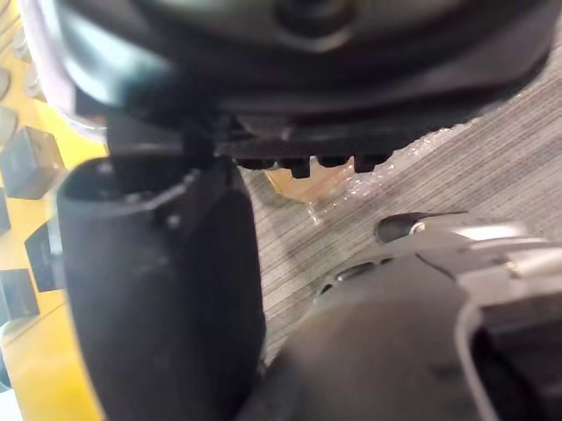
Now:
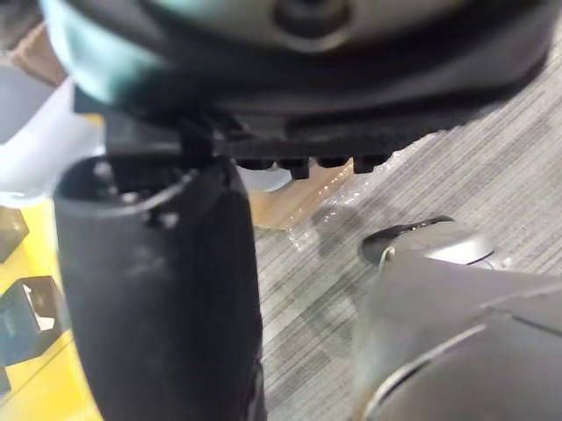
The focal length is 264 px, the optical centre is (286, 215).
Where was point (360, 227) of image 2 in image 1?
[379, 209]
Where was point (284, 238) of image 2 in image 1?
[302, 210]
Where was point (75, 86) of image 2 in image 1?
on the gripper
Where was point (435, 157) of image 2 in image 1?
[466, 149]
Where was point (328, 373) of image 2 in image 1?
hidden
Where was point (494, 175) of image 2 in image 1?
[523, 175]
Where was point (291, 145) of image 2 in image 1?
on the gripper
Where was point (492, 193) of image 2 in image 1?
[517, 192]
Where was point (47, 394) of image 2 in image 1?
hidden
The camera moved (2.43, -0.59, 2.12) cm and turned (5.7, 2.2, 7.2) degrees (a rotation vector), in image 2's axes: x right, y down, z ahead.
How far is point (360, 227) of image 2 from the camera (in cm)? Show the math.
Match in image 1: (379, 209)
Lens distortion: small
Corrected for the turn = (379, 209) rotated by (-5.7, -2.2, -7.2) degrees = (368, 224)
Disparity in x = 368 − 360 = 8 px, too small to triangulate
Depth by eye ≈ 58.3 cm
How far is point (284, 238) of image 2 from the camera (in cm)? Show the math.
Match in image 1: (302, 210)
Lens distortion: small
Corrected for the turn = (302, 210) rotated by (-5.7, -2.2, -7.2) degrees = (293, 235)
Disparity in x = 293 − 284 = 9 px, too small to triangulate
Depth by eye ≈ 63.5 cm
